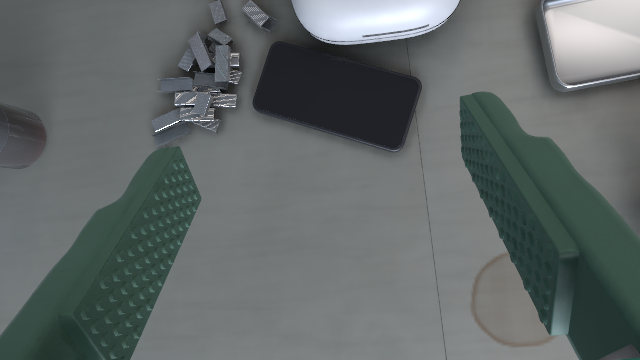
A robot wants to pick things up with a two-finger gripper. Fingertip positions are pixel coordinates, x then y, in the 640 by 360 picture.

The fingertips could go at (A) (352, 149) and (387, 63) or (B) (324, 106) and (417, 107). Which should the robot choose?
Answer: A

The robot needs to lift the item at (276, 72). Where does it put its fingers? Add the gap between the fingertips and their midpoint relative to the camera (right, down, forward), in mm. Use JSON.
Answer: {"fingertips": [[320, 141], [349, 51]], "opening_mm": 90, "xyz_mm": [14, -79, 417]}

